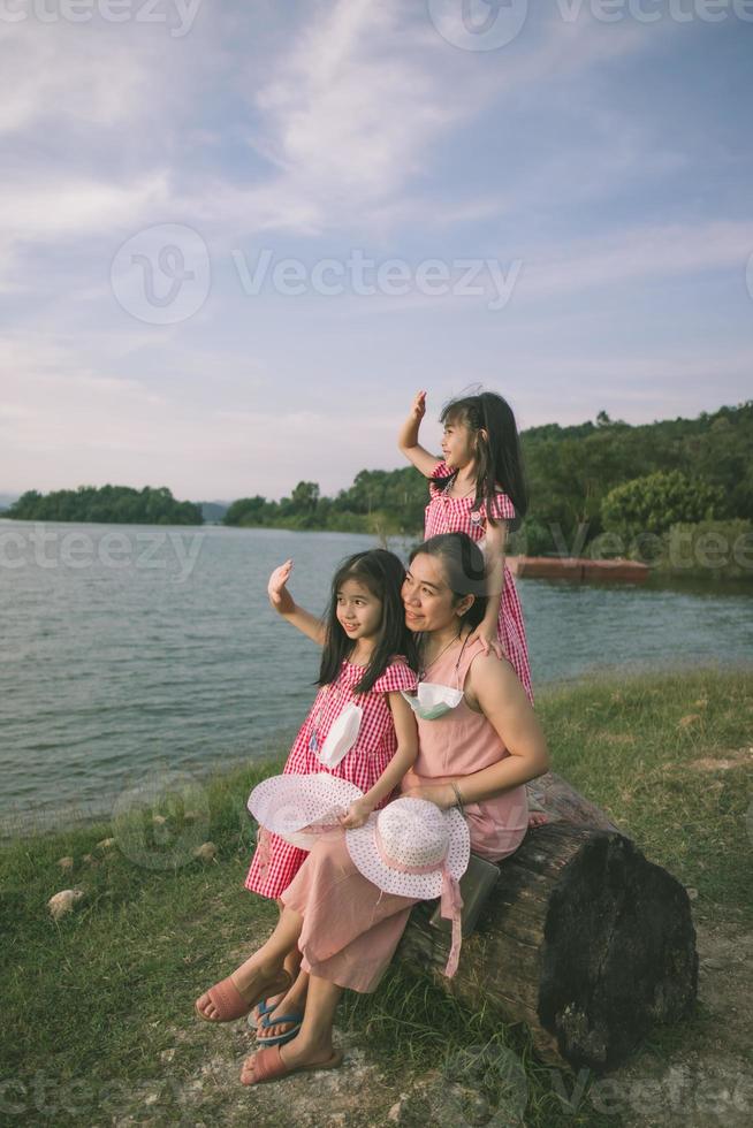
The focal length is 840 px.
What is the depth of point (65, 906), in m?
5.230
